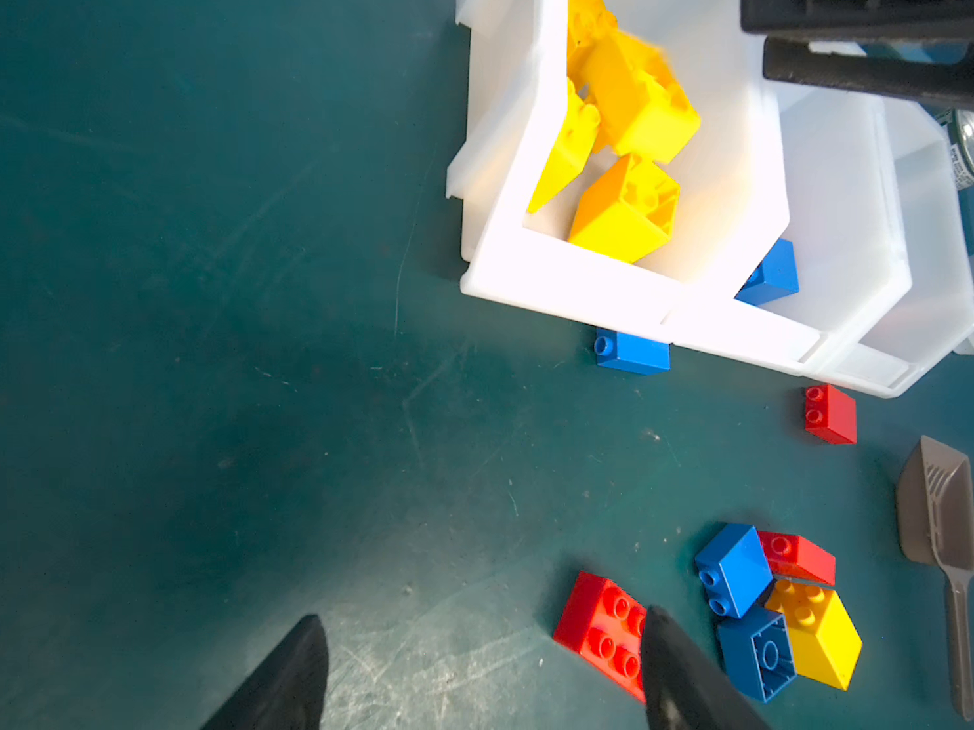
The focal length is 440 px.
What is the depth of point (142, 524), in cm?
13.3
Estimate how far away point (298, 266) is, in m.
0.166
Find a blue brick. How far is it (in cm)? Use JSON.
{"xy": [732, 564], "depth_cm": 23.4}
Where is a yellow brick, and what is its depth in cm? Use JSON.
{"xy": [824, 638], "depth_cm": 23.8}
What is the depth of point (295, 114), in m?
0.174
